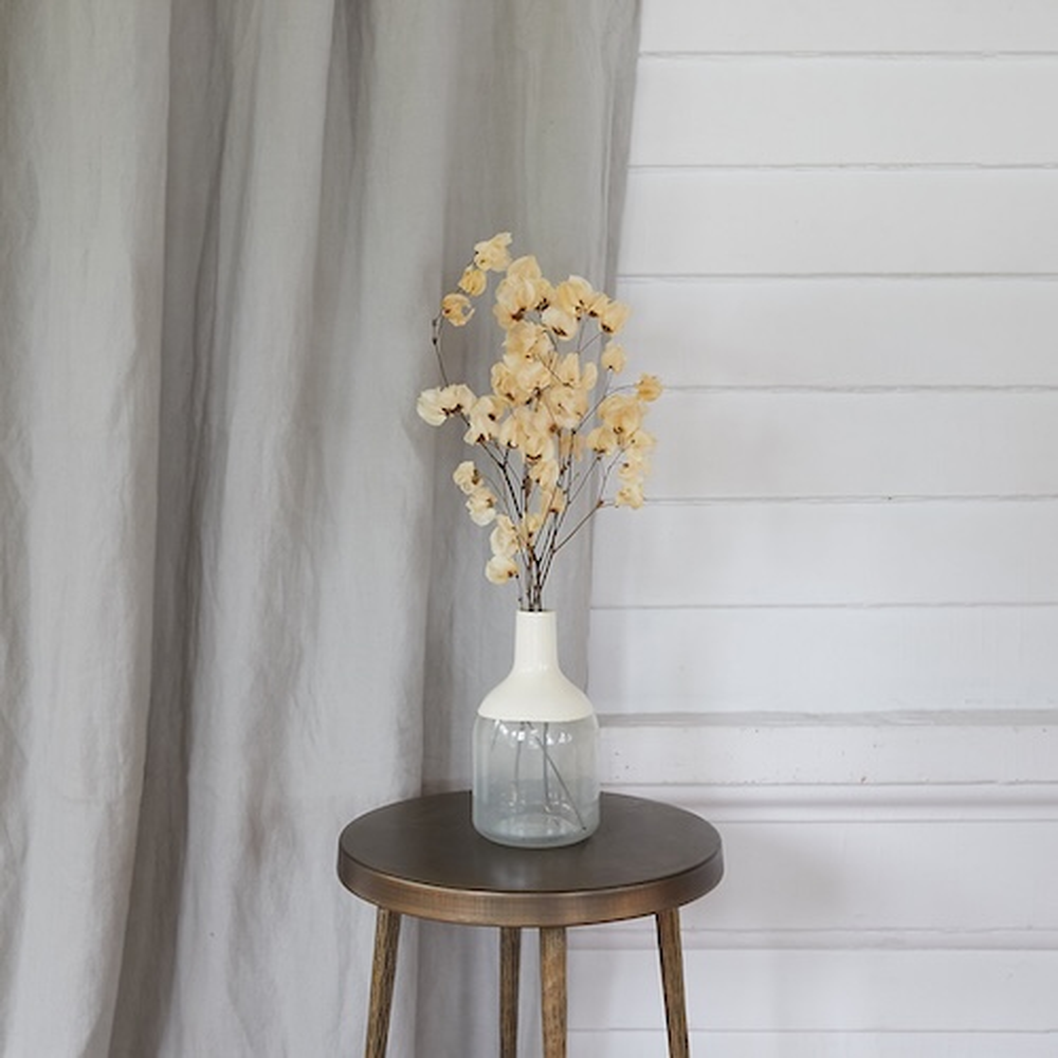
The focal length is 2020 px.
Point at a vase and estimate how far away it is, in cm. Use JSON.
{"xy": [536, 748], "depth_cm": 173.9}
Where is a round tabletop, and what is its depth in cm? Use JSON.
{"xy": [530, 877], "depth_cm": 165.0}
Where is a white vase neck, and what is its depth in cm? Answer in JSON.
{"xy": [536, 678], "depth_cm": 175.4}
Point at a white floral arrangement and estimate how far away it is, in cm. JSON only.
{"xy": [544, 415], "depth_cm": 174.5}
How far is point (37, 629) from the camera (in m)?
1.819
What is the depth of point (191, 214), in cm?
191.7
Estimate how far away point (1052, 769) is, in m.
2.003
